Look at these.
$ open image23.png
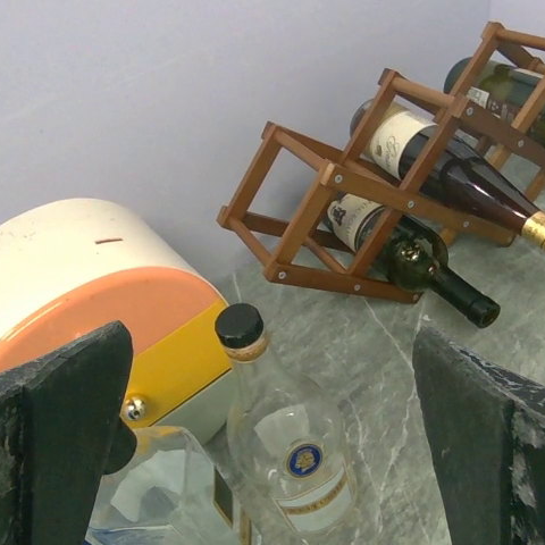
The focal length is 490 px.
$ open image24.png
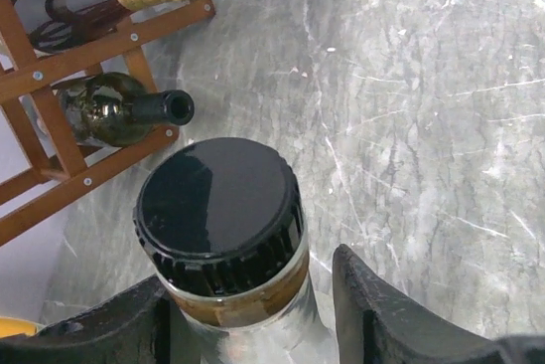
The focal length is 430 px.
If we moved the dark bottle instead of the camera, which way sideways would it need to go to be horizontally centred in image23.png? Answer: Left.
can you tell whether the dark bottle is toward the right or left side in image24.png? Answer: Left.
